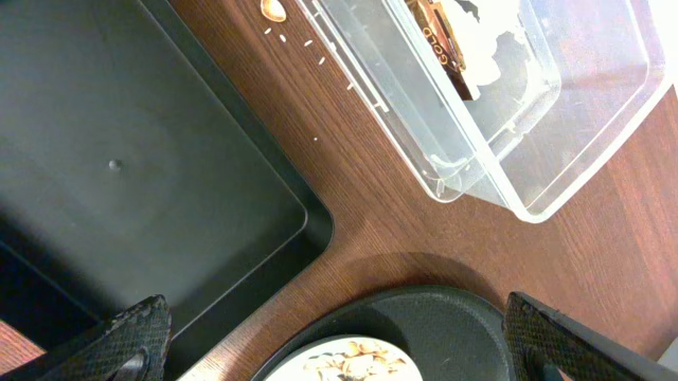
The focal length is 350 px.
| the black rectangular tray at (161, 204) offset from the jaw tips along pointing direction (meters) | 0.147 |
| required lateral move for the black rectangular tray at (161, 204) | left |
